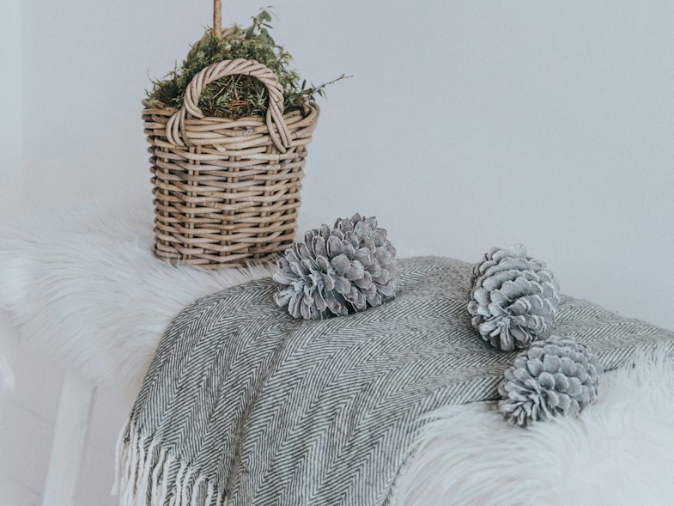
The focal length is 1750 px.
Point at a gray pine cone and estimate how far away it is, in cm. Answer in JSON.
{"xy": [337, 270], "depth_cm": 186.5}
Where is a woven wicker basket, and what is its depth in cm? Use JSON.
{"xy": [227, 174], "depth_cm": 199.0}
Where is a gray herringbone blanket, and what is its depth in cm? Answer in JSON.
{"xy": [303, 466], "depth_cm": 171.1}
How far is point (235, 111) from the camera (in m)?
2.007
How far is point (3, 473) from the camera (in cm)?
241.1
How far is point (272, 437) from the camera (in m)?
1.744
